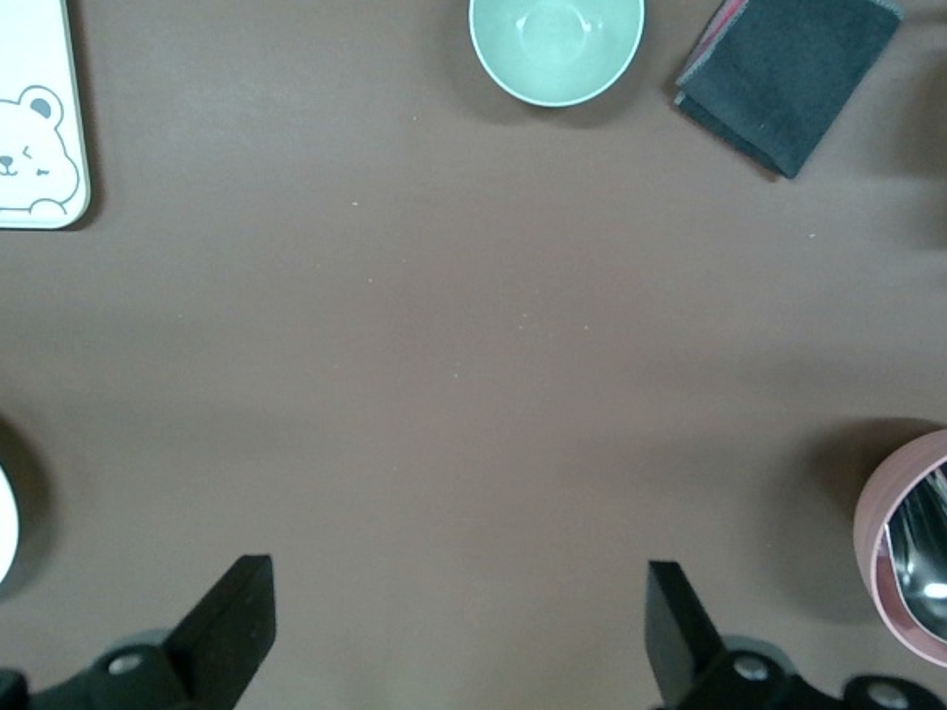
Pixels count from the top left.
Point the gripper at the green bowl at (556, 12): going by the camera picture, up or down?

Should be up.

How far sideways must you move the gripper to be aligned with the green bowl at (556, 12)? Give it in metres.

From here, 0.051 m right.

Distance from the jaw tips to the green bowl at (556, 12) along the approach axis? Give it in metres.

Around 0.344 m to go.

